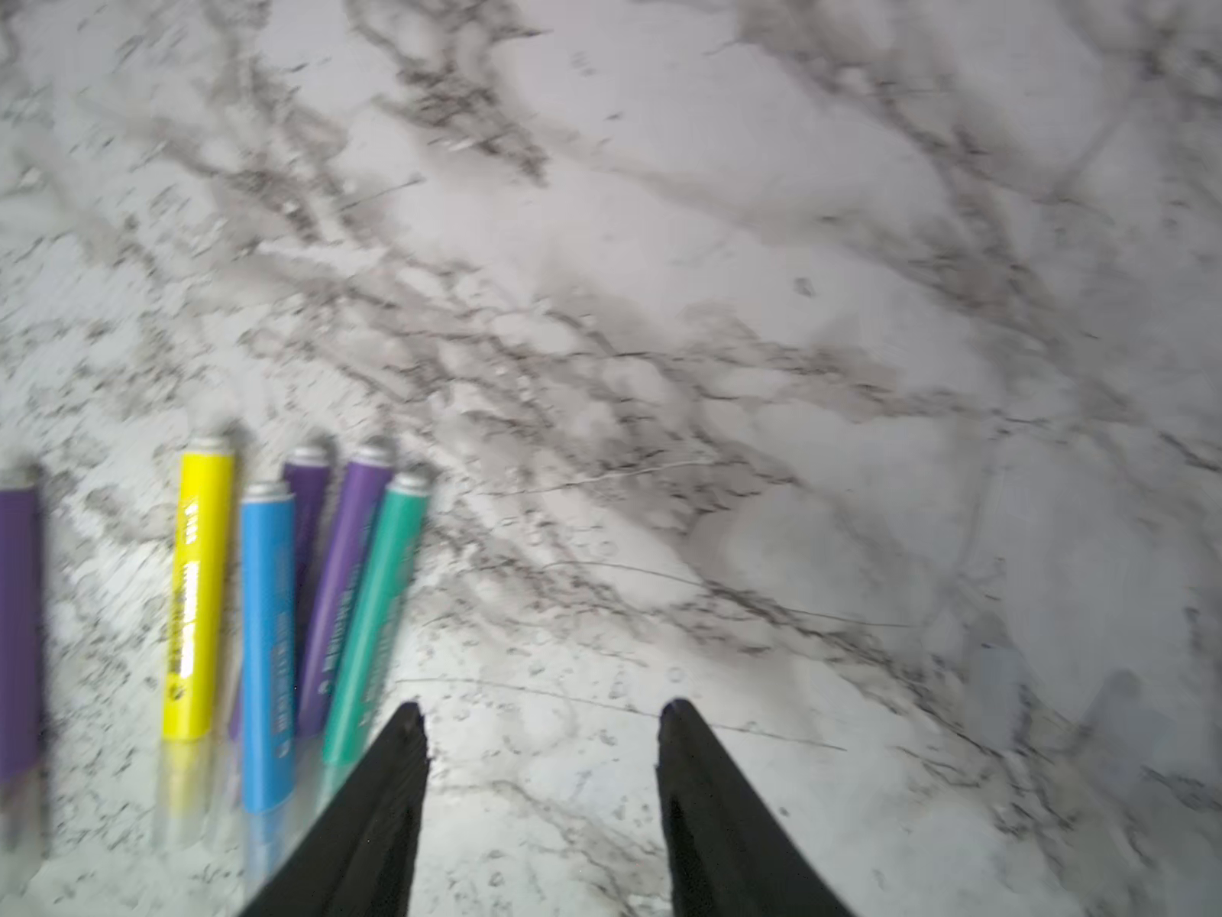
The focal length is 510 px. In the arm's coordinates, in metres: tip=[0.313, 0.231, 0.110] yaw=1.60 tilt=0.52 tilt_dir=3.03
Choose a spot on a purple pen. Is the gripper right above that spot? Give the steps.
Purple pen: at (3, 501)
Where the gripper would land: (528, 600)
Error right in the image: about -0.182 m
Error up in the image: about 0.034 m
Image right, in the arm's axes = (cos(yaw), sin(yaw)) = (cos(1.60), sin(1.60)) = (-0.029, 1.000)
Image up, in the arm's axes = (-sin(yaw), cos(yaw)) = (-1.000, -0.029)
Move = error right * image right + error up * image up = -0.182 * (-0.029, 1.000) + 0.034 * (-1.000, -0.029) = (-0.029, -0.183) m
Target = tip + move = (0.313, 0.231) + (-0.029, -0.183) = (0.284, 0.048) m
Length of the move = sqrt((-0.029)^2 + (-0.183)^2) = 0.185 m
Lined up (within 0.02 m)? 0.185 >= 0.02, so no
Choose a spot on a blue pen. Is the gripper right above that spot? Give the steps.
Blue pen: at (268, 507)
Where the gripper would land: (528, 600)
Error right in the image: about -0.086 m
Error up in the image: about 0.035 m
Image right, in the arm's axes = (cos(yaw), sin(yaw)) = (cos(1.60), sin(1.60)) = (-0.029, 1.000)
Image up, in the arm's axes = (-sin(yaw), cos(yaw)) = (-1.000, -0.029)
Move = error right * image right + error up * image up = -0.086 * (-0.029, 1.000) + 0.035 * (-1.000, -0.029) = (-0.033, -0.087) m
Target = tip + move = (0.313, 0.231) + (-0.033, -0.087) = (0.280, 0.144) m
Length of the move = sqrt((-0.033)^2 + (-0.087)^2) = 0.093 m
Lined up (within 0.02 m)? 0.093 >= 0.02, so no
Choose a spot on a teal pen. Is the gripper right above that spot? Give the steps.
Teal pen: at (405, 501)
Where the gripper would land: (528, 600)
Error right in the image: about -0.045 m
Error up in the image: about 0.036 m
Image right, in the arm's axes = (cos(yaw), sin(yaw)) = (cos(1.60), sin(1.60)) = (-0.029, 1.000)
Image up, in the arm's axes = (-sin(yaw), cos(yaw)) = (-1.000, -0.029)
Move = error right * image right + error up * image up = -0.045 * (-0.029, 1.000) + 0.036 * (-1.000, -0.029) = (-0.035, -0.046) m
Target = tip + move = (0.313, 0.231) + (-0.035, -0.046) = (0.278, 0.185) m
Length of the move = sqrt((-0.035)^2 + (-0.046)^2) = 0.058 m
Lined up (within 0.02 m)? 0.058 >= 0.02, so no
